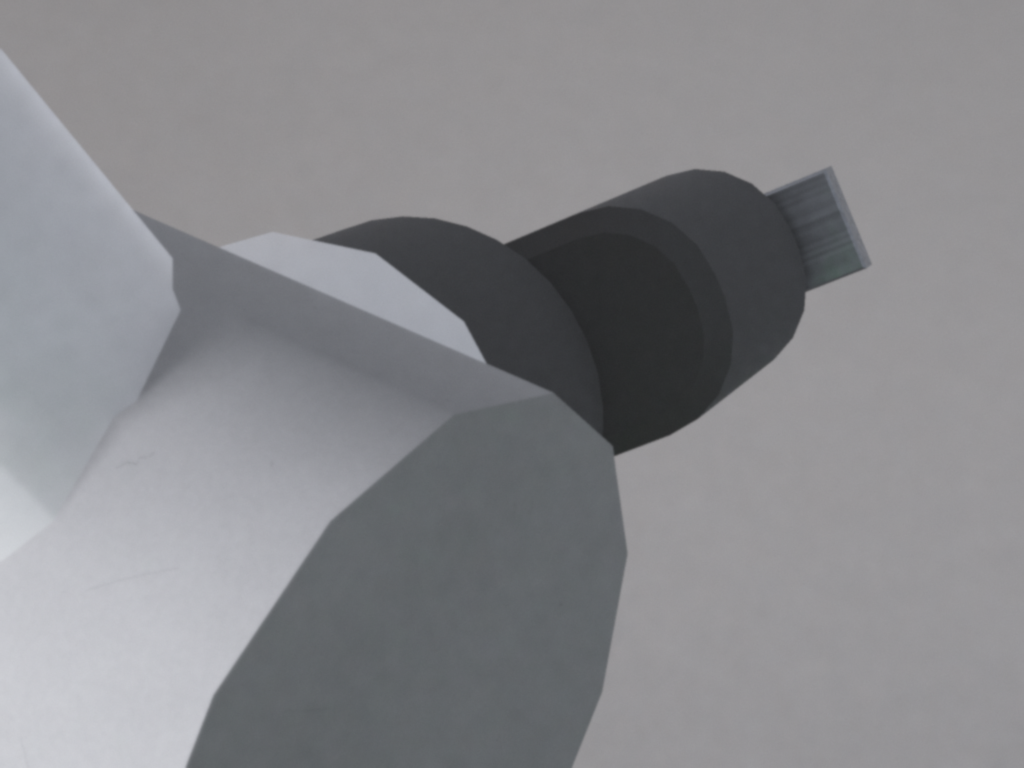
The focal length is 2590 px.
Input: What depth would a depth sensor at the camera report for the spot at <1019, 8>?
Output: Roughly 3.170 metres.
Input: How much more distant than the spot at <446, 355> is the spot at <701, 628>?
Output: Roughly 1.975 metres.
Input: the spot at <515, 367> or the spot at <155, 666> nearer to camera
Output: The spot at <155, 666>.
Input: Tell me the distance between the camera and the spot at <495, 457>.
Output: Roughly 0.292 metres.
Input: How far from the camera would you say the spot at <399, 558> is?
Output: Roughly 0.282 metres.
